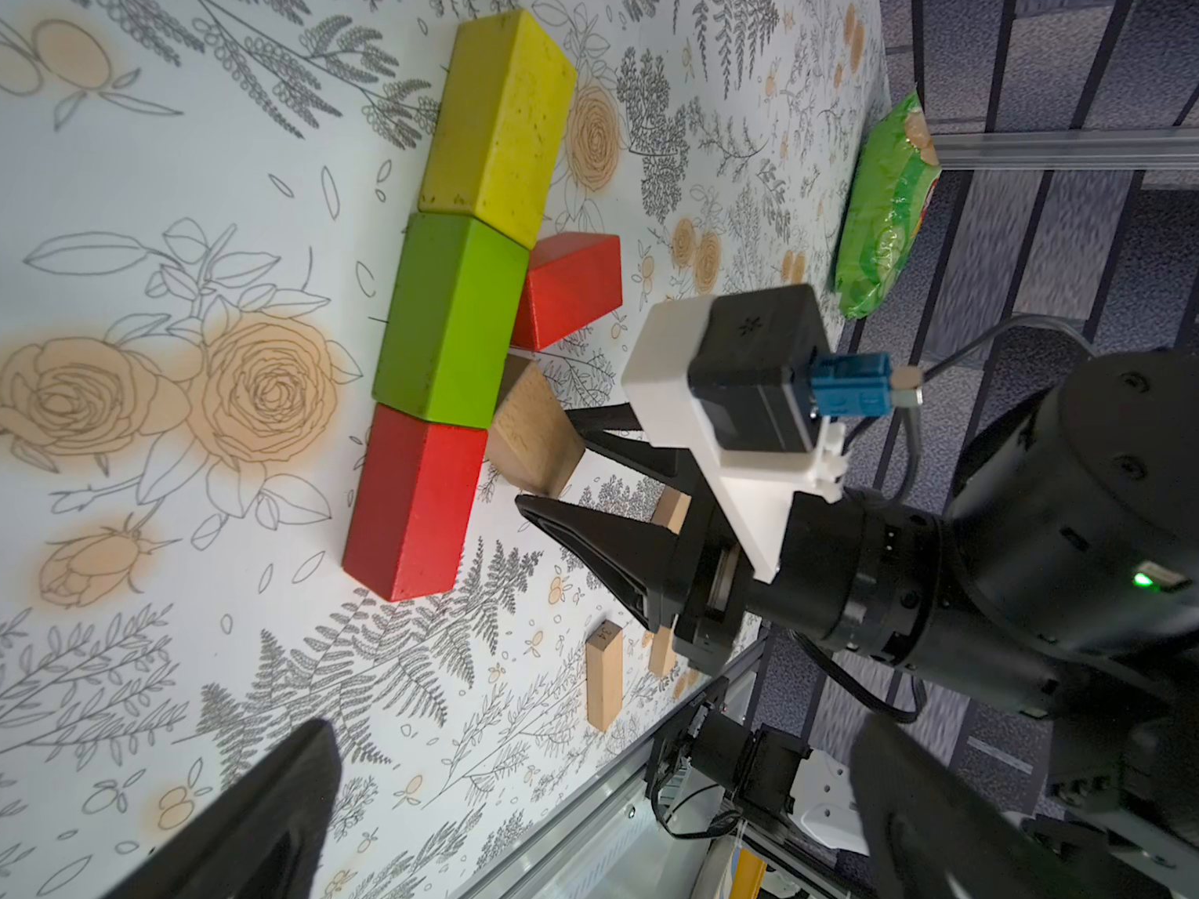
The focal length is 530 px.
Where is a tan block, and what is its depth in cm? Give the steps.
Location: (534, 450)
Edge pixels: (526, 490), (549, 387)
Size in pixels = sqrt((549 - 526)**2 + (490 - 387)**2) = 106 px
Physical size ~ 4.3 cm
Distance from the camera = focal length * physical size / size in pixels = 530 * 4.3 / 106 = 21.5 cm
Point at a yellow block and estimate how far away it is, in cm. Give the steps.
Location: (498, 136)
Edge pixels: (440, 109), (561, 137)
Size in pixels = sqrt((561 - 440)**2 + (137 - 109)**2) = 124 px
Physical size ~ 4.0 cm
Distance from the camera = focal length * physical size / size in pixels = 530 * 4.0 / 124 = 17.1 cm
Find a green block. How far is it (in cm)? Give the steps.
Location: (461, 270)
Edge pixels: (390, 305), (511, 332)
Size in pixels = sqrt((511 - 390)**2 + (332 - 305)**2) = 124 px
Physical size ~ 4.1 cm
Distance from the camera = focal length * physical size / size in pixels = 530 * 4.1 / 124 = 17.5 cm
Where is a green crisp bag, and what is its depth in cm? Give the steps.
Location: (900, 165)
Edge pixels: (850, 194), (922, 220)
Size in pixels = sqrt((922 - 850)**2 + (220 - 194)**2) = 77 px
Physical size ~ 8.0 cm
Distance from the camera = focal length * physical size / size in pixels = 530 * 8.0 / 77 = 55.1 cm
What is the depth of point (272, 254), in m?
0.146
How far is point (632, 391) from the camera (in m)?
0.141
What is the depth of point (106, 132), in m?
0.114
